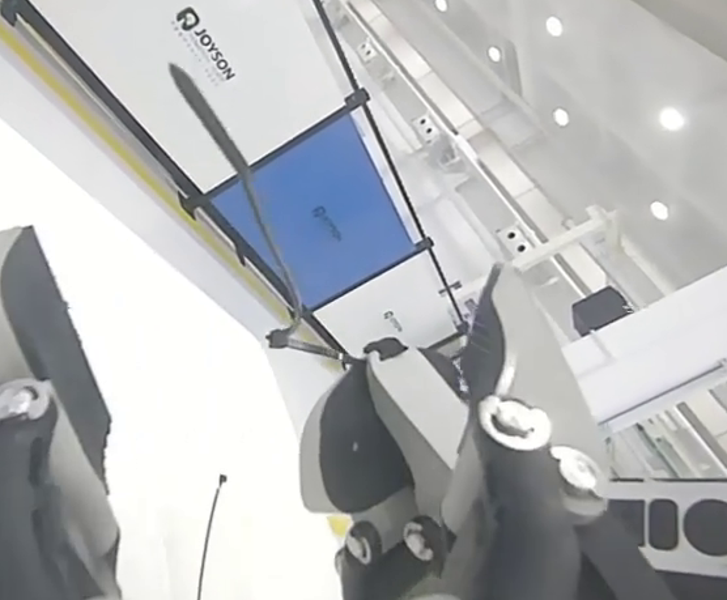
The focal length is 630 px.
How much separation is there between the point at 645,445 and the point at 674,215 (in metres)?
2.279

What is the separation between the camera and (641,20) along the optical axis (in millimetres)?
5538

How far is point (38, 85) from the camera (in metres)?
1.962

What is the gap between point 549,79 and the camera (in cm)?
689.8

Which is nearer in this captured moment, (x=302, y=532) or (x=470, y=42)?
(x=302, y=532)

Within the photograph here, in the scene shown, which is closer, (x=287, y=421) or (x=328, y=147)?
(x=287, y=421)

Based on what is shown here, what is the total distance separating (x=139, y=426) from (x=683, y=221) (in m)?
6.775

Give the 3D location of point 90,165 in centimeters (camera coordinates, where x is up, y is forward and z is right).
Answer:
(51.3, 208.8, -104.1)

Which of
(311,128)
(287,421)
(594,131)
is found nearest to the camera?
(287,421)

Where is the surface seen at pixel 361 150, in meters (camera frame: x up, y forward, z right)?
(0.740, 2.901, -0.015)

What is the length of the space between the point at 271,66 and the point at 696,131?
462.0 centimetres

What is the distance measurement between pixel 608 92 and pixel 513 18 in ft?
4.797

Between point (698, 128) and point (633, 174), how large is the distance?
39.77 inches

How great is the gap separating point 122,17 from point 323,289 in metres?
1.907

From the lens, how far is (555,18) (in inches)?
251.99

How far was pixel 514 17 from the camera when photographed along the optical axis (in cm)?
687.2

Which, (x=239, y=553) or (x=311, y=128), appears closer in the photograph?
(x=239, y=553)

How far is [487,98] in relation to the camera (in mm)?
7453

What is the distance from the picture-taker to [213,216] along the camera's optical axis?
2940 mm

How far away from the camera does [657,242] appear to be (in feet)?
22.079

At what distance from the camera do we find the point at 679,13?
213.36 inches

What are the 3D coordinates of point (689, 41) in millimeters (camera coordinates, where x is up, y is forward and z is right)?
(2208, 5305, 2713)

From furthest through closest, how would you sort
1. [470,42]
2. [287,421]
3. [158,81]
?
[470,42], [158,81], [287,421]
